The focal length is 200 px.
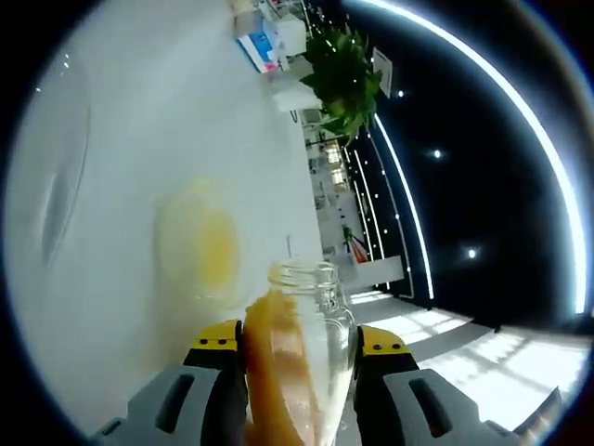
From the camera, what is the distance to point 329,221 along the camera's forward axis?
107.75 inches

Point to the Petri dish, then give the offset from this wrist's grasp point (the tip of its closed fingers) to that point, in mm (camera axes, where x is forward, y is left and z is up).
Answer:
[201,243], offset (1, 87, 46)

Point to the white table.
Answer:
(110,139)

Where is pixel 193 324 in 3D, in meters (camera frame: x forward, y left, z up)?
(0.099, 0.071, -0.059)

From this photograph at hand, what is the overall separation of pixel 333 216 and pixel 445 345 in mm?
2295

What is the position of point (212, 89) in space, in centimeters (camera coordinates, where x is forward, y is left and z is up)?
(15.6, 10.3, 15.3)

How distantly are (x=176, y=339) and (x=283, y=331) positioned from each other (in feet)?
0.214

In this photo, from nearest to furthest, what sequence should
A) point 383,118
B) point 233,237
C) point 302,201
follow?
point 233,237 < point 302,201 < point 383,118

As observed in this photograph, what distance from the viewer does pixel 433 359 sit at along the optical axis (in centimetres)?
137.4

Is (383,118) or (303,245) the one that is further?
(383,118)

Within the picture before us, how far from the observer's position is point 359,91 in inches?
15.05

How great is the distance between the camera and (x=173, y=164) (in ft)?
0.346

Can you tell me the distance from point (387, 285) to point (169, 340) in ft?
21.618

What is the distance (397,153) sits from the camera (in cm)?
391.1

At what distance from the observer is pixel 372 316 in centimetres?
405.0

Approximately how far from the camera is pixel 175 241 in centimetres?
10.2

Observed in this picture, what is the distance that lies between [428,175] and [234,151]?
12.415 feet

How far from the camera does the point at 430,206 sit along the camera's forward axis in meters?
3.248

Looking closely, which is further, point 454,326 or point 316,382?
point 454,326
